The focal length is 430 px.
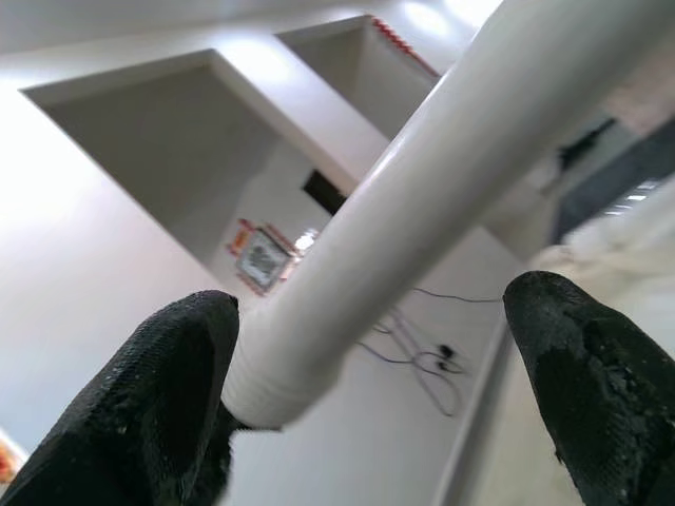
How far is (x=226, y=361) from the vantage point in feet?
0.297

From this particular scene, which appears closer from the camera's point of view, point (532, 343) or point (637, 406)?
point (637, 406)

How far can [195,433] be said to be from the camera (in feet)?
0.245

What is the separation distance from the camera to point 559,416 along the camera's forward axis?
0.257 feet

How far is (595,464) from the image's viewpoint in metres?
0.069

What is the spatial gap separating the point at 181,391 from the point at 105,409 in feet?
0.042

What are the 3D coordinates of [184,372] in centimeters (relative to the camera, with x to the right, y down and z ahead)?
(-2.6, 2.0, 7.2)

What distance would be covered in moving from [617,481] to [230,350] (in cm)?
7.2

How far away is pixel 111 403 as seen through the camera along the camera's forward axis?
0.200 feet

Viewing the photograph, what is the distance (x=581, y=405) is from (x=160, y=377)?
0.223ft

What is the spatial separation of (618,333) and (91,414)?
0.261ft

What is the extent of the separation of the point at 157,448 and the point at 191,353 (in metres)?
0.016

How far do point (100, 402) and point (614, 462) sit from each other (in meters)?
0.076

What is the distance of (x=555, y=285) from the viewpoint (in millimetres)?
88

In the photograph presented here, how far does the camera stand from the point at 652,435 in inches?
2.34

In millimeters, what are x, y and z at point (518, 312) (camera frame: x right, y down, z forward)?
(39, 13, 95)

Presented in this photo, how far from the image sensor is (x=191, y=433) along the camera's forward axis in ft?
0.240

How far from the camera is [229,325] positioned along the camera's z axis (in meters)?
0.094

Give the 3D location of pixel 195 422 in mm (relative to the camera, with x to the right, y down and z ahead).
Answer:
(-25, 29, 75)
